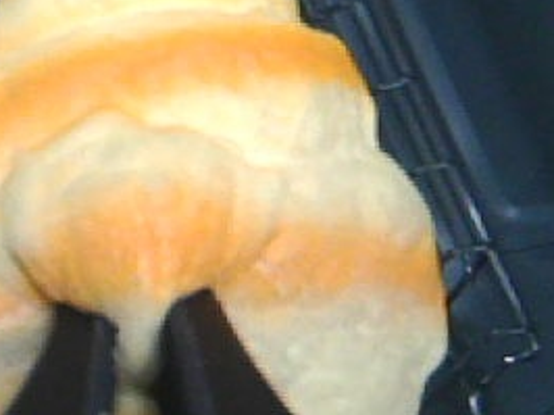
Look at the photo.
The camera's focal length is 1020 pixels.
Please tell me the depth of the point at (x=30, y=163) as seen from the camera. Use centimetres. Digits only. 11.3
How far back from the lens is the point at (x=465, y=74)? Use centimetres. Digits only. 36.4
From the point at (x=465, y=74), how far is the point at (x=232, y=328)? Use centimetres. Digits only. 27.3
how far the point at (x=369, y=236) from the point at (x=82, y=184)
Use centimetres. Digits only. 3.7
Next: depth of the point at (x=544, y=236) minus depth of the point at (x=232, y=328). Use centimetres. Digits only. 25.6
Guess how far the point at (x=461, y=270) is from the lens. Use centimetres. Digits only. 32.5
